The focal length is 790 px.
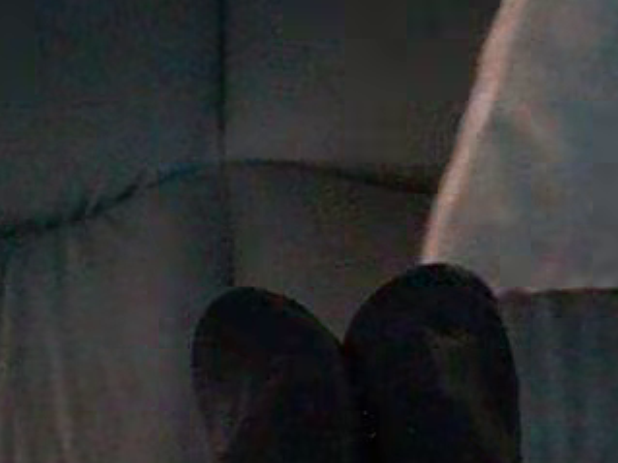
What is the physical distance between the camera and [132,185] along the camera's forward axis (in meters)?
0.483

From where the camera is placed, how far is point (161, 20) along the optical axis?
0.550 meters

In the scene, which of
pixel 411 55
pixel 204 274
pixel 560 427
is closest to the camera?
pixel 560 427

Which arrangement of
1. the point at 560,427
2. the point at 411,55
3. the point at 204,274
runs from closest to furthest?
the point at 560,427
the point at 204,274
the point at 411,55

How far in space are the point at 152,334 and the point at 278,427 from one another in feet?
1.160

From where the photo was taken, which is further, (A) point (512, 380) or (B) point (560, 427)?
(B) point (560, 427)

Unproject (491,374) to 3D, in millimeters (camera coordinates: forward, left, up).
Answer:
(82, -19, -15)

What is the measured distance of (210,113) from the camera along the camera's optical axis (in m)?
0.508

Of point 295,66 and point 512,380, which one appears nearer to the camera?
point 512,380

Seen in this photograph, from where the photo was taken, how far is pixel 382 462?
0.066 meters

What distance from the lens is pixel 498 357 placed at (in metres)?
0.085

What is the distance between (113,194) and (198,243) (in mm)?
71

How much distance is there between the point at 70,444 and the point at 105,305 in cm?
7.8

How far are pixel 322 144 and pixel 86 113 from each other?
0.153 meters

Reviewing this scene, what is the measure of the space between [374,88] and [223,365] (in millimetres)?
426

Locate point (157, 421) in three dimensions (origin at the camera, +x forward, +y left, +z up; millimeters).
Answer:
(386, 76, -96)

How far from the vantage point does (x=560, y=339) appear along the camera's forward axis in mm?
381

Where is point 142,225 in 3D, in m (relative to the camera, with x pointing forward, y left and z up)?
(0.455, 0.096, 0.002)

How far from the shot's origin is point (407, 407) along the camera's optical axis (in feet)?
0.231

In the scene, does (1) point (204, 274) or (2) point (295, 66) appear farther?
(2) point (295, 66)

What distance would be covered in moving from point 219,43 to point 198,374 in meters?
0.461

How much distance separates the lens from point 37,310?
0.426 meters

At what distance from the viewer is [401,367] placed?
7.9 cm
